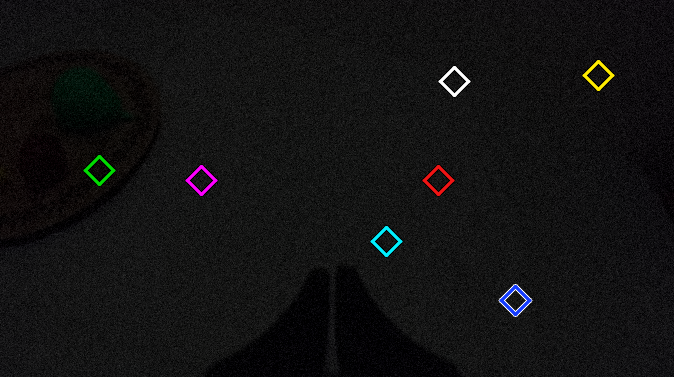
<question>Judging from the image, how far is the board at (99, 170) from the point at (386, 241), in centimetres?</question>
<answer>27.3cm</answer>
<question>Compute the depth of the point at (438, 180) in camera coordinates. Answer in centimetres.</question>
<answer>42.2cm</answer>
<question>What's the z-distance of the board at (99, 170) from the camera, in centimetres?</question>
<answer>30.7cm</answer>
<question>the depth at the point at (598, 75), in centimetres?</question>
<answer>57.1cm</answer>
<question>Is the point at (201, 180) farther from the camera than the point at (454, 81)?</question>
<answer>no</answer>
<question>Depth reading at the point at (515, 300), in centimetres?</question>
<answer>32.6cm</answer>
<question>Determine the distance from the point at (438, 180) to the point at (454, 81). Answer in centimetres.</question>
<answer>26.4cm</answer>
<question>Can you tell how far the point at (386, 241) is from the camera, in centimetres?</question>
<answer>34.3cm</answer>
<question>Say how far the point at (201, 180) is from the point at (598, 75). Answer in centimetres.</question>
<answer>65.5cm</answer>
